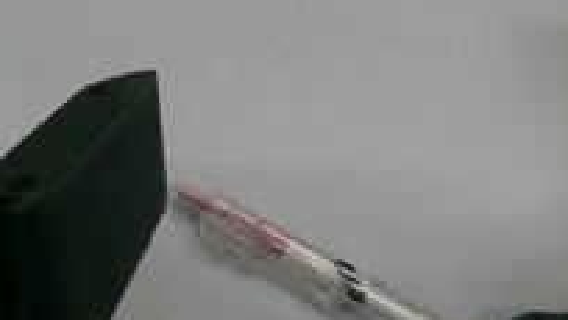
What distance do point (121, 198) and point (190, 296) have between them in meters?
0.09

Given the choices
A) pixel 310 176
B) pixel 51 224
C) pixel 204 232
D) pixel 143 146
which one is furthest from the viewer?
pixel 310 176

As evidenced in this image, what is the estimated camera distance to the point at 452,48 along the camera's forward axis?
27.2 centimetres

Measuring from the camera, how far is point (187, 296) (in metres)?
0.17

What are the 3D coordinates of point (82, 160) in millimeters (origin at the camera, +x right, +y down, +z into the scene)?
(-25, 0, 77)

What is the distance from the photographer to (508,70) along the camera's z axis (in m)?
0.28

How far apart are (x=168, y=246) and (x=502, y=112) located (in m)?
0.16

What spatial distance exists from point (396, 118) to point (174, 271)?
10.8 cm

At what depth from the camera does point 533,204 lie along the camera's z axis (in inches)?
9.26

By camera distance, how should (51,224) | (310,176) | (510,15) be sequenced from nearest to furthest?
1. (51,224)
2. (310,176)
3. (510,15)

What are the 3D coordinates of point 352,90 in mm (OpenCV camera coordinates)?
(27, -28, 237)

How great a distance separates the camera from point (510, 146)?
0.25 m

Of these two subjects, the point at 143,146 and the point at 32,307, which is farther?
the point at 143,146

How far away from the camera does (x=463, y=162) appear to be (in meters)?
0.24

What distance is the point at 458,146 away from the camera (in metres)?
0.24

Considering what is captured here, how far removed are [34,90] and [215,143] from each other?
5.8 centimetres

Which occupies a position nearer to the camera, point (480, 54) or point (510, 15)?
point (480, 54)

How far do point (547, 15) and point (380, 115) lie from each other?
148 millimetres

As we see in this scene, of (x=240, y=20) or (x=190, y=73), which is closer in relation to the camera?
(x=190, y=73)

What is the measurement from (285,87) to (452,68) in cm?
8.5

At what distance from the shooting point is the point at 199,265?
0.18 metres

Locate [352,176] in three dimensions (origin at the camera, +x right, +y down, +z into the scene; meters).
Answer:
(0.025, 0.006, 0.214)

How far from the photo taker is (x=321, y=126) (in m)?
0.22
